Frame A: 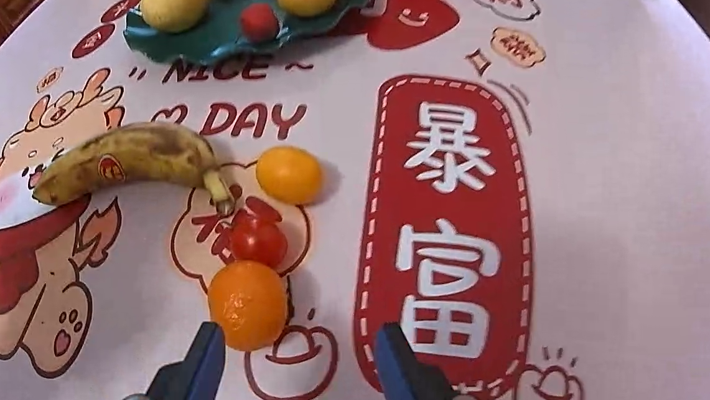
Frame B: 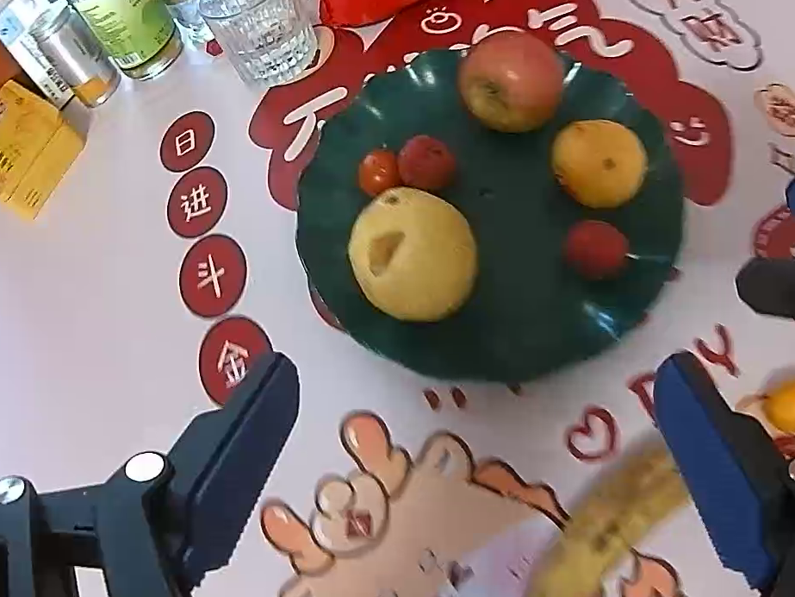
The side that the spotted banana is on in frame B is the right.
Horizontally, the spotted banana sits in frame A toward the left.
